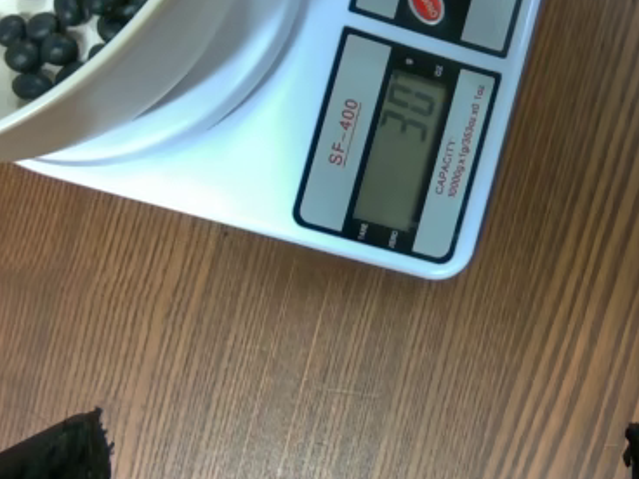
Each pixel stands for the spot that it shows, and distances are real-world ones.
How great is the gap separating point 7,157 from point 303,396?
4.98 inches

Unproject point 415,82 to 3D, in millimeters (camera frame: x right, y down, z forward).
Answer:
(32, -52, 187)

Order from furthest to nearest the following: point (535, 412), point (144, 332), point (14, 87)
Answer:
1. point (144, 332)
2. point (535, 412)
3. point (14, 87)

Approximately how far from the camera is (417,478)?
0.667 ft

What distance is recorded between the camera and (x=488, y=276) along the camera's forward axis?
7.90 inches

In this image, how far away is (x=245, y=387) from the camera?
21.3cm

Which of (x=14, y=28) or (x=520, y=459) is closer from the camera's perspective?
(x=14, y=28)

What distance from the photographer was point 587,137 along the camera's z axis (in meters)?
0.197

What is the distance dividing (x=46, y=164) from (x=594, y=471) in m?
0.220

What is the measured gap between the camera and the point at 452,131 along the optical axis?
0.612 feet

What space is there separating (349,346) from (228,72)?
0.338ft

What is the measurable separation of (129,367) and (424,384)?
0.362 ft

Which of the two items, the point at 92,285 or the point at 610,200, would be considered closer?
the point at 610,200

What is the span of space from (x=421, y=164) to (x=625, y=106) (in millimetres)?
81

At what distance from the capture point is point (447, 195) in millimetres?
187

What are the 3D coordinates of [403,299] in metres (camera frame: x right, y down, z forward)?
(0.031, 0.022, 0.205)

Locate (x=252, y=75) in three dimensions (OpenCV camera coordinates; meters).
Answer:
(-0.021, -0.052, 0.183)

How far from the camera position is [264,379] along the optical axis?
0.212 metres

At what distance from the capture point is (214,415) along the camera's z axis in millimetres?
214

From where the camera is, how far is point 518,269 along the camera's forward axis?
0.199m

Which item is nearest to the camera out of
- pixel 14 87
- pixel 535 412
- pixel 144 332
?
pixel 14 87

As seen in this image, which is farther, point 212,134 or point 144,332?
point 144,332

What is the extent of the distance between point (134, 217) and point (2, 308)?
0.061 metres
